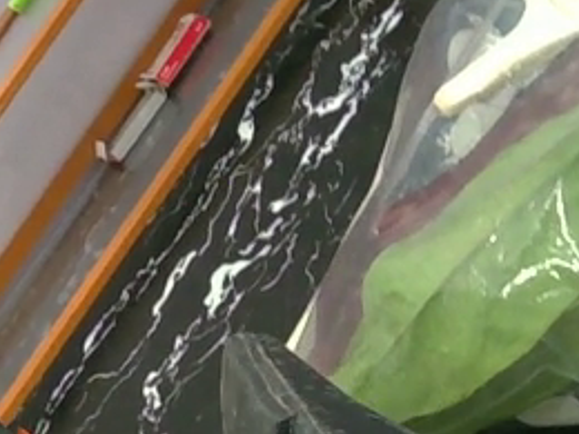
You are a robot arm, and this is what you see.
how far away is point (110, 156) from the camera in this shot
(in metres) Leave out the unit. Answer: 0.759
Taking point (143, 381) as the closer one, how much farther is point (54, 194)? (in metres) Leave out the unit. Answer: 0.218
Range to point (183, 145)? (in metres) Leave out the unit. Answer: 0.650
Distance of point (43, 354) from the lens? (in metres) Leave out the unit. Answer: 0.612
